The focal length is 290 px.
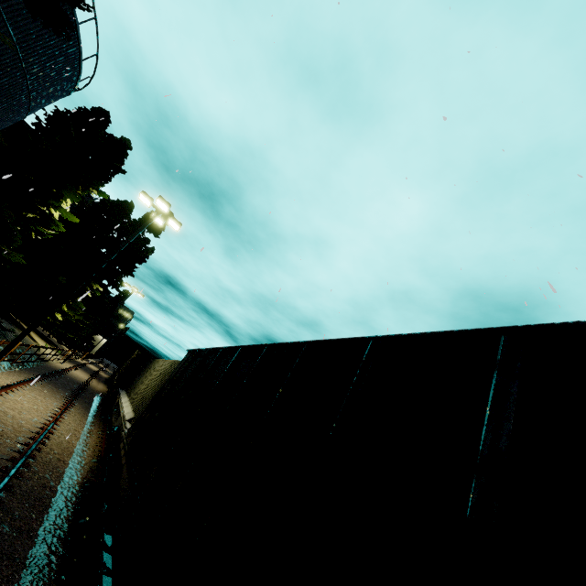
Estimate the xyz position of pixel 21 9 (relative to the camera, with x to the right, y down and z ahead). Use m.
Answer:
(-10.71, -11.18, 11.56)

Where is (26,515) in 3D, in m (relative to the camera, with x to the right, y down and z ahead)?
(-4.96, 4.14, 5.44)

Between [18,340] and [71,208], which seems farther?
[71,208]

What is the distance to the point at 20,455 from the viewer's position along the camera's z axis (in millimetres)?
7141

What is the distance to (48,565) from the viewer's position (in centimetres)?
470

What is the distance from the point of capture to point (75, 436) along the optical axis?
11.4 metres

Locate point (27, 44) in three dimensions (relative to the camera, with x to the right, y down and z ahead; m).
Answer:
(-11.32, -10.61, 12.51)

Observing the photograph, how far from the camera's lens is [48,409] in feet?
39.7

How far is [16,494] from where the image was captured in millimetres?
5742

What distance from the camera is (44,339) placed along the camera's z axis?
33.4 meters

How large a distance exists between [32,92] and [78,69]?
2774 mm

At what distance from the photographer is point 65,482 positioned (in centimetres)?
757

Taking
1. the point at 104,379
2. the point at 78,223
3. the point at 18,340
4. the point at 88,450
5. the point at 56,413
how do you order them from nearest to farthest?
the point at 88,450 < the point at 18,340 < the point at 56,413 < the point at 78,223 < the point at 104,379

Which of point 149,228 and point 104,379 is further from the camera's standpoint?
point 104,379

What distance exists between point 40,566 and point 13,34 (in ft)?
59.0

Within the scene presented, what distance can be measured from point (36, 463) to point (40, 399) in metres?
7.22

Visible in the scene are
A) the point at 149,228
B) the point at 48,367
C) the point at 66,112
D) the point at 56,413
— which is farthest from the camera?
the point at 149,228

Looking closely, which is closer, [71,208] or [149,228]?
[71,208]

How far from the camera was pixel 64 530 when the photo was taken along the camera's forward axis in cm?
571

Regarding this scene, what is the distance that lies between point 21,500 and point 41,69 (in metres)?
17.9

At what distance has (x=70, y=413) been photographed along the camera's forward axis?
532 inches

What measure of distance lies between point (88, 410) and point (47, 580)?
15068mm

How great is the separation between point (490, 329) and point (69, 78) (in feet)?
73.8
